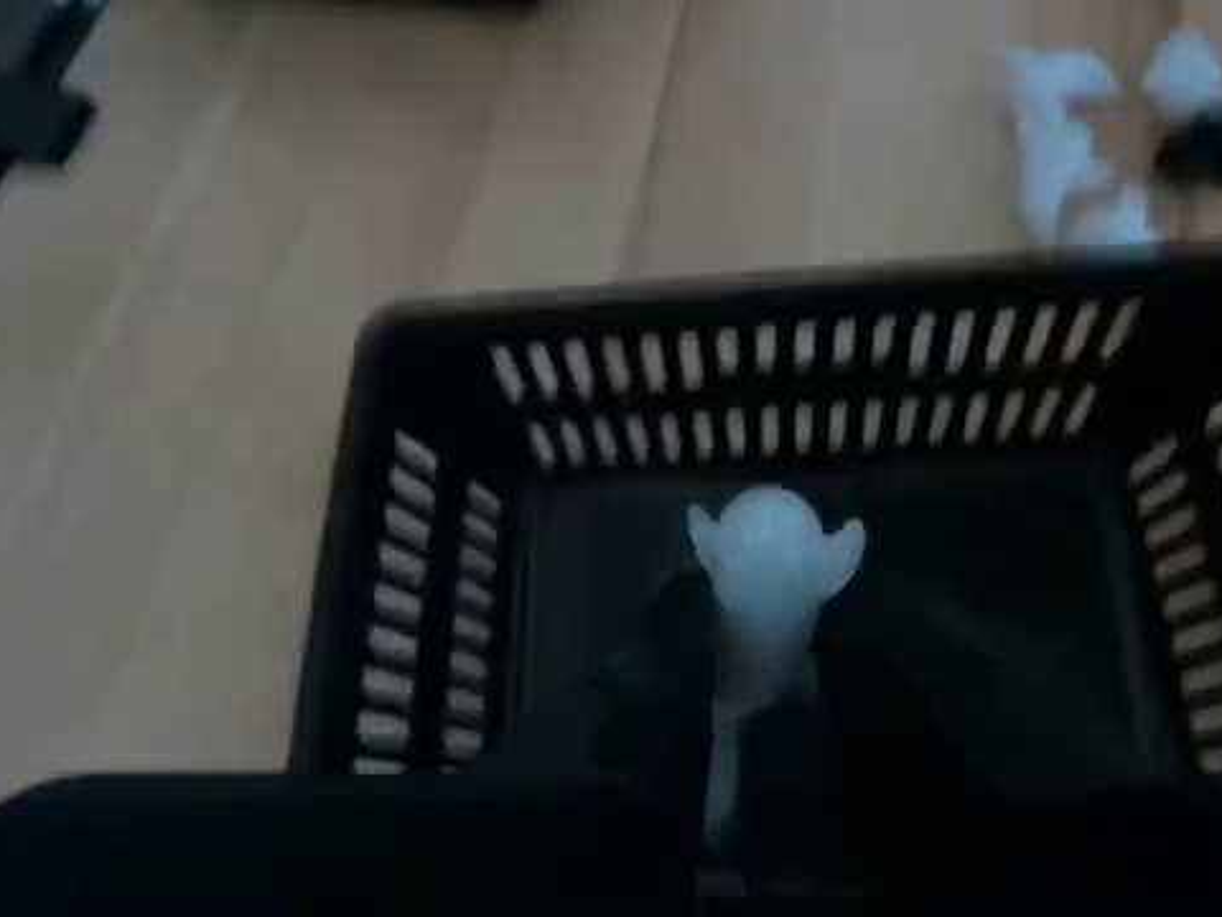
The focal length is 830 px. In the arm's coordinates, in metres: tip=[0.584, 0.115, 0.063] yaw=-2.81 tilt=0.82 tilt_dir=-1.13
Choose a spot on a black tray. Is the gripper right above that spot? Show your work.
Black tray: at (416, 510)
Spot straight below the gripper: (761, 604)
Gap right in the picture ≈ -0.064 m
Gap up in the picture ≈ 0.027 m
Picture right, in the arm's axes = (cos(yaw), sin(yaw)) = (cos(-2.81), sin(-2.81)) = (-0.946, -0.326)
Picture up, in the arm's axes = (-sin(yaw), cos(yaw)) = (0.326, -0.946)
Move = gap right × picture right + gap up × picture up = -0.064 × (-0.946, -0.326) + 0.027 × (0.326, -0.946) = (0.069, -0.005) m
Target = tip + move = (0.584, 0.115) + (0.069, -0.005) = (0.653, 0.110) m
Distance to move = √(0.069² + (-0.005)²) = 0.069 m
Lined up (within 0.02 m)? 0.069 ≥ 0.02, so no
